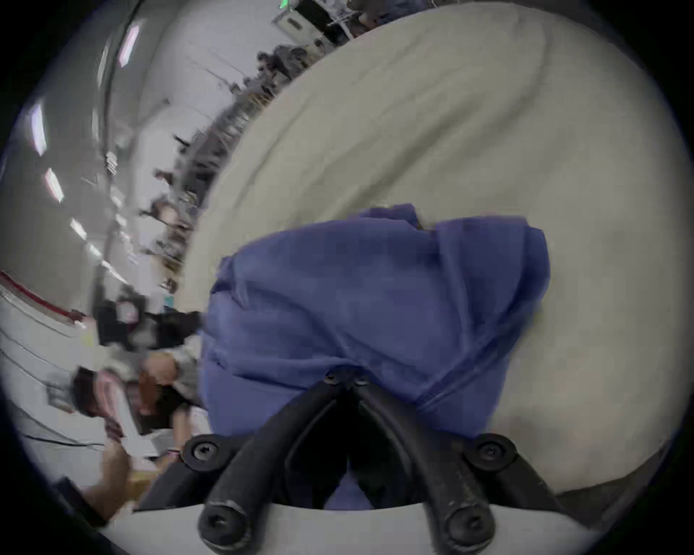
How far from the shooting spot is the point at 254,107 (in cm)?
322.5

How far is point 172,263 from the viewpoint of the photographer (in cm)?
312.8

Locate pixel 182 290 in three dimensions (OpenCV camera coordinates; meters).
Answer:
(-0.736, 0.058, 0.727)

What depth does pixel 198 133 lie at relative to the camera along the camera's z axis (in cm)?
179.2

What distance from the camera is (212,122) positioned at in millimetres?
927

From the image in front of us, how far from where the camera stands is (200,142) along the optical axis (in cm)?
90.6

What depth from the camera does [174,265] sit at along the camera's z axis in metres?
3.165

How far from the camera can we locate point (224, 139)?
1.100 m

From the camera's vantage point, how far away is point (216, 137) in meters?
1.033

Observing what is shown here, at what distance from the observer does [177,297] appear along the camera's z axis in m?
0.804
